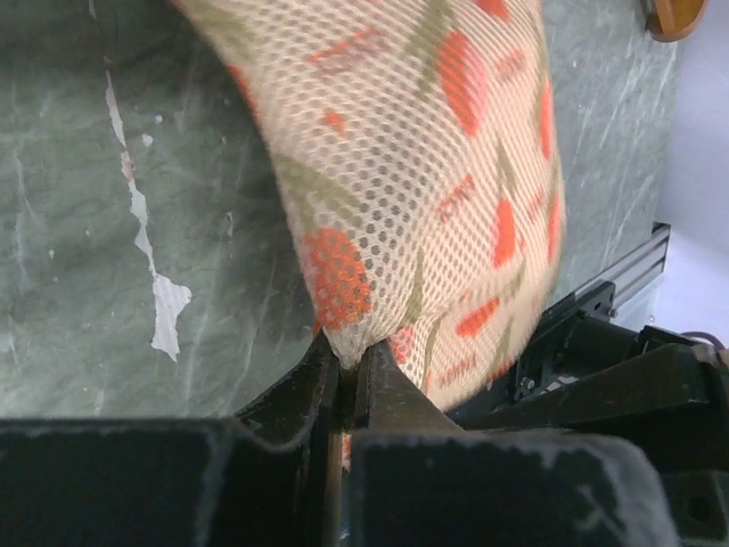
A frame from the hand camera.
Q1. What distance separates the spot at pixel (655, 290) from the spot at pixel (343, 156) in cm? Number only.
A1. 69.5

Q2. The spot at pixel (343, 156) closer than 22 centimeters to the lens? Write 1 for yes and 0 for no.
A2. 1

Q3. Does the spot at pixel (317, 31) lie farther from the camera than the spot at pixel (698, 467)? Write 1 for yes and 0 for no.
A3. 0

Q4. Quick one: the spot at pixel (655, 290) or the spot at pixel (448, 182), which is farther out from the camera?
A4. spot at pixel (655, 290)

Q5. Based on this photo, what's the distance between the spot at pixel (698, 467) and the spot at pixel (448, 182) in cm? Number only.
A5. 13.0

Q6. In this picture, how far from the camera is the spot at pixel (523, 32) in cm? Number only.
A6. 15.7

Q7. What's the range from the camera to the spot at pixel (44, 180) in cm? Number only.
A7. 16.5

